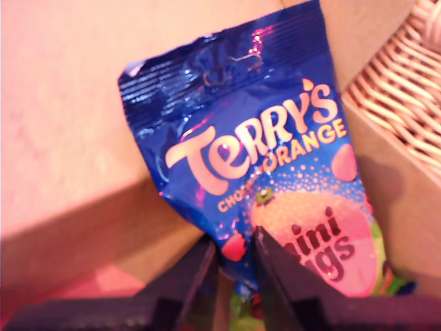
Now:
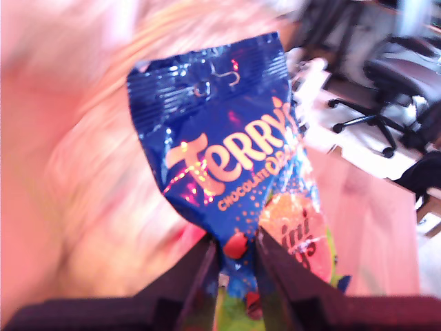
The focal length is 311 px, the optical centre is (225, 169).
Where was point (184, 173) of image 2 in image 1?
moved
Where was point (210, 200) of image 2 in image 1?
moved
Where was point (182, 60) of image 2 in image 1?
moved
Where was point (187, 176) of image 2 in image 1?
moved
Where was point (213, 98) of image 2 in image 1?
moved
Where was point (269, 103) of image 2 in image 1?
moved
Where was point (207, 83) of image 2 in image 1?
moved
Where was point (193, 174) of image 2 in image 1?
moved
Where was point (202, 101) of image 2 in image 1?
moved
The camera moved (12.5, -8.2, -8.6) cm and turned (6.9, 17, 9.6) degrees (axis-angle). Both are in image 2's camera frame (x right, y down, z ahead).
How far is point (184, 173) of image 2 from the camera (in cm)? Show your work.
Same point in image 1: it moved, so can't triangulate
Depth by eye ≈ 11.5 cm
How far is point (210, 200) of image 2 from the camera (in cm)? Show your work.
Same point in image 1: it moved, so can't triangulate
Depth by eye ≈ 11.6 cm
